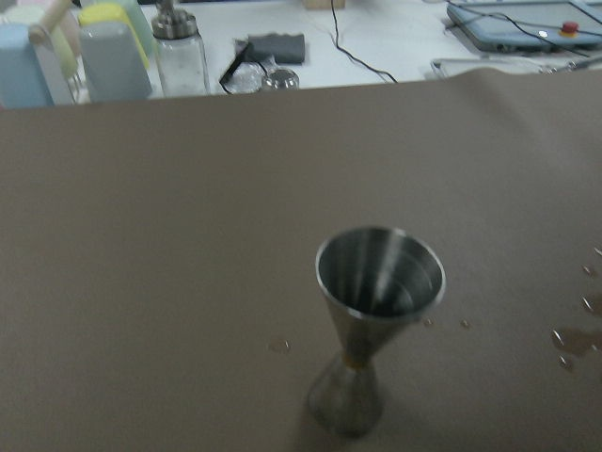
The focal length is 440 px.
How far is the surface at (298, 148) to the surface at (251, 387)? A rough figure will do. Write numbers in words.
Twenty-four centimetres

Would the surface at (40, 437) be more than 40 centimetres from the camera in this shot? (Y/N)
N

What is the depth value of the surface at (532, 280)? A rough figure will do. Write numbers in words.
Thirty centimetres

Distance of the surface at (298, 148) from the lens? A rough figure will do. Write numbers in words.
Forty-two centimetres

hey which is further back, the surface at (411, 359) or the surface at (239, 170)
The surface at (239, 170)

i need the depth for the surface at (251, 387)
A rough figure will do. Write numbers in words.
Twenty-five centimetres

Distance of the surface at (188, 218) from camera < 80 centimetres? (Y/N)
Y

What's the length of the vector from the surface at (239, 170) to the surface at (40, 437)? A rough figure will do. Write numbers in words.
Twenty-four centimetres

